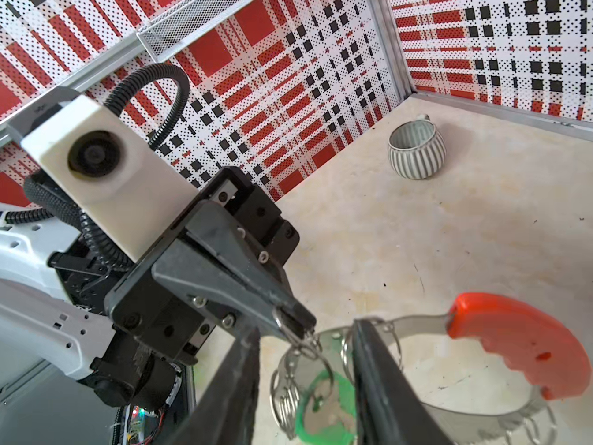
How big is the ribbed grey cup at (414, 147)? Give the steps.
Real span ~ 10.8 cm
Edges: (403, 124), (428, 176)
Span in pixels = sqrt((428 - 403)**2 + (176 - 124)**2) = 58 px
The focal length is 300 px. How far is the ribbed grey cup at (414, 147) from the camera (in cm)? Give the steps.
Distance = focal length * real span / span in pixels = 300 * 10.8 / 58 = 55.9 cm
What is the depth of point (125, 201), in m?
0.143
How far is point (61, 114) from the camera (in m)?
0.122
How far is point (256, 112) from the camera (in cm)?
71.7
